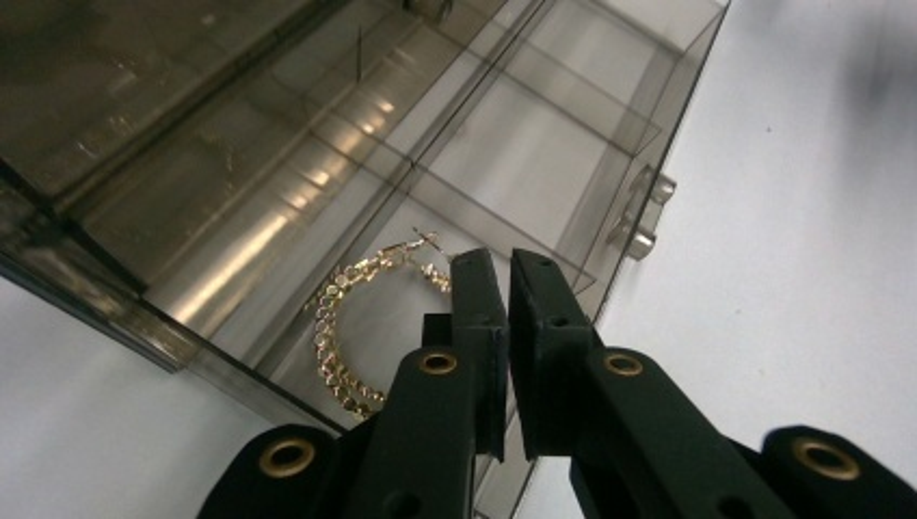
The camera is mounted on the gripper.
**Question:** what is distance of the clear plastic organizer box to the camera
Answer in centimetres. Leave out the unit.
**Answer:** 8.3

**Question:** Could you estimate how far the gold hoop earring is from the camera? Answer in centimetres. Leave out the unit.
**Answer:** 13.1

